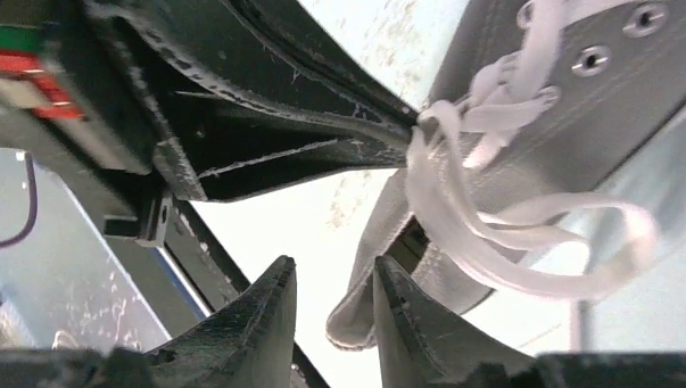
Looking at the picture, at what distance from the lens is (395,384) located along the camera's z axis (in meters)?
0.09

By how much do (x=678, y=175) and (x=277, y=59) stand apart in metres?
0.16

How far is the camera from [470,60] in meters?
0.17

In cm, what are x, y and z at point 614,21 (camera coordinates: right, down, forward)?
(7.7, -4.9, 14.0)

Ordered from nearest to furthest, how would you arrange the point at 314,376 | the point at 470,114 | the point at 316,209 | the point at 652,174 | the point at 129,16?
1. the point at 129,16
2. the point at 470,114
3. the point at 652,174
4. the point at 316,209
5. the point at 314,376

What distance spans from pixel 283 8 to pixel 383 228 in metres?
0.10

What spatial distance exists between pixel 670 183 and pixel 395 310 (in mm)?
146

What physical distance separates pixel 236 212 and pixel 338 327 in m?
0.17

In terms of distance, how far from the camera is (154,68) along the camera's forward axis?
0.10m

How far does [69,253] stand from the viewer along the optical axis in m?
0.52

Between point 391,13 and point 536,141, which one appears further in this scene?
point 391,13

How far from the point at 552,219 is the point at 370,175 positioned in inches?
4.45

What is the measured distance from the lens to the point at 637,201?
0.635 ft

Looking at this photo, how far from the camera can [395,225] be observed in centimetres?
19.7

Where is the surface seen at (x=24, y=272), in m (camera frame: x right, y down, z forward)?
(-0.417, 0.103, 0.626)

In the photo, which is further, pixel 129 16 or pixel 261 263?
pixel 261 263

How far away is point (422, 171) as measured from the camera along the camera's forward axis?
15.5 cm

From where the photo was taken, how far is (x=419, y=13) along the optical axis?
225 millimetres

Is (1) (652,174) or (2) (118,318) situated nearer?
(1) (652,174)

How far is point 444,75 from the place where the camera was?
0.18 metres

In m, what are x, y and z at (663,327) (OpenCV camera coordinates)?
(0.132, 0.055, 0.200)

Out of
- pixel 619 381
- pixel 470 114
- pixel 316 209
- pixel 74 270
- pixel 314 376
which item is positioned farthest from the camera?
pixel 74 270
